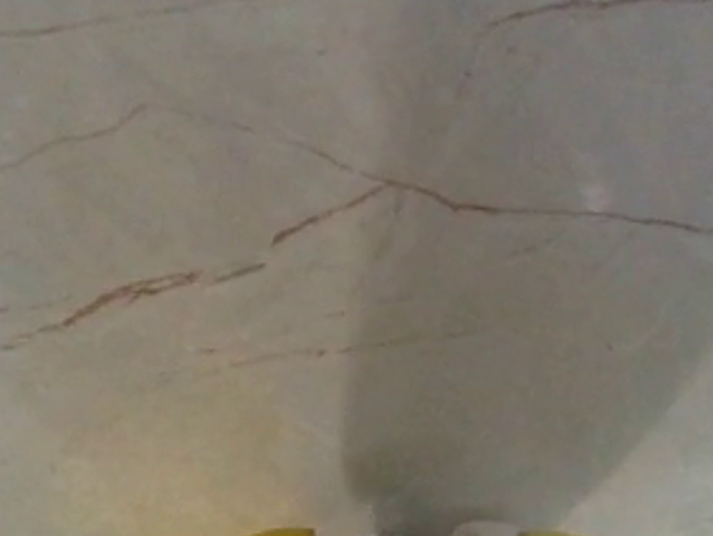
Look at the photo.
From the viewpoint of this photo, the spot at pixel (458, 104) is 7.5 cm away.
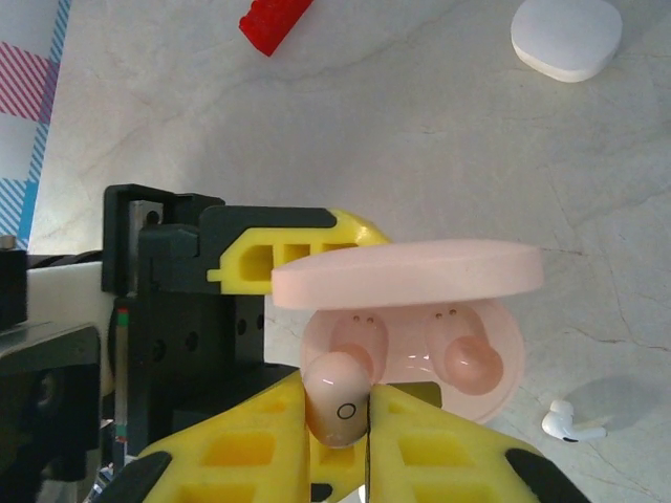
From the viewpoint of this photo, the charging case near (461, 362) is 10.3 cm away.
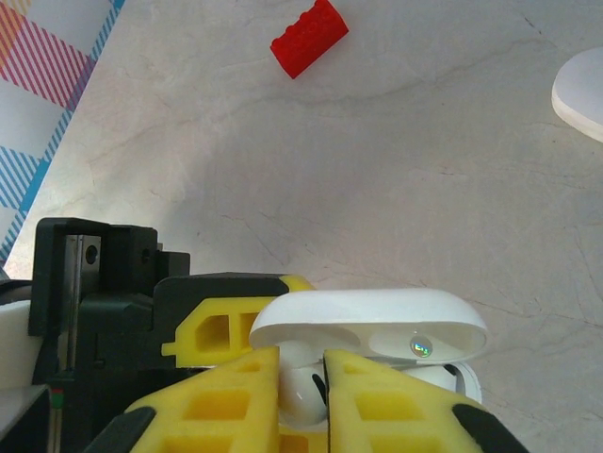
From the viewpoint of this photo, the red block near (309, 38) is 31.6 cm away.
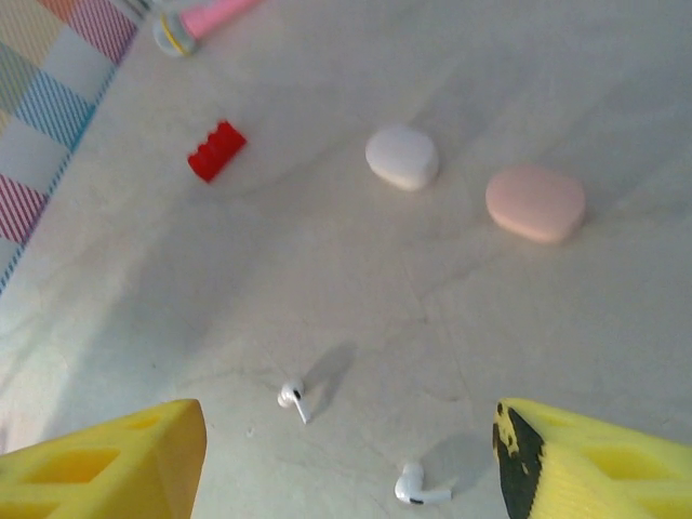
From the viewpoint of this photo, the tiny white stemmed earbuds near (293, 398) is 30.3 cm away.
